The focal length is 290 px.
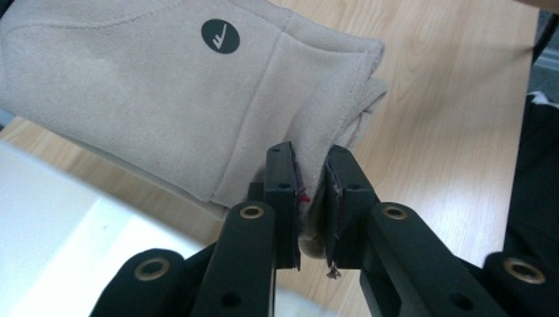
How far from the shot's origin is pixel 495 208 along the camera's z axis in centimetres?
26.8

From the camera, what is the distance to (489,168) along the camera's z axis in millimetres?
286

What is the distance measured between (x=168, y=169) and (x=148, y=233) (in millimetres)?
198

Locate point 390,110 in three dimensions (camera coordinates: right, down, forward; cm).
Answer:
(12.9, -5.6, 33.2)

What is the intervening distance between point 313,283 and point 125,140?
199mm

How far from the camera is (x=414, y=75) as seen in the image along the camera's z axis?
1.147 ft

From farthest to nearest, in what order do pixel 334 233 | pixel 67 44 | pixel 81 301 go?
pixel 81 301 > pixel 67 44 > pixel 334 233

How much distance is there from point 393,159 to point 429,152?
3.8cm

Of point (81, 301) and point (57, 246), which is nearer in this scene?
point (81, 301)

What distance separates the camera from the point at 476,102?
0.32 metres

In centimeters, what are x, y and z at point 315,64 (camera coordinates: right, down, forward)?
(1.8, -4.8, 14.6)

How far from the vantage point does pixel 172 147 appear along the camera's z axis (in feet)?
0.44

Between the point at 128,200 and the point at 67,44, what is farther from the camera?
the point at 128,200

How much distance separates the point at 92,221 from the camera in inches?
12.06

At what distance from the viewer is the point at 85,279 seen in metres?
0.28

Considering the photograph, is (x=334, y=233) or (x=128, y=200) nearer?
(x=334, y=233)

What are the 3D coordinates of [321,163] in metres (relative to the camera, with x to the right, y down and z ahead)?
(0.014, 0.001, 0.098)

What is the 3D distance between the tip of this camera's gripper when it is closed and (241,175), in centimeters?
2.8

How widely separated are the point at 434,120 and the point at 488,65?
0.11 m

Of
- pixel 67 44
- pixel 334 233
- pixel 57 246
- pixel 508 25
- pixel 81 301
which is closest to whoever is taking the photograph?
pixel 334 233

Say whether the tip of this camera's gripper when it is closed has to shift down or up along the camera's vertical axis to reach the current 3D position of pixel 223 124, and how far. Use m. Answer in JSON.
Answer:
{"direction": "up", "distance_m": 0.024}

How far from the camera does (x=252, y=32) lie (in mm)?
159

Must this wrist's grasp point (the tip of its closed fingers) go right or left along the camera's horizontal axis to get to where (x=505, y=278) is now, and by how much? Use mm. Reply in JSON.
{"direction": "right", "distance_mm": 34}

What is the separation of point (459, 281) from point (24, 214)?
0.42 m

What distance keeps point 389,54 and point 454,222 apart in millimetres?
221

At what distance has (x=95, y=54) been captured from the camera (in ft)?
0.47

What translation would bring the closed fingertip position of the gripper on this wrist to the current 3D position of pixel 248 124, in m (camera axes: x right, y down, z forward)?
(-0.024, -0.024, 0.022)
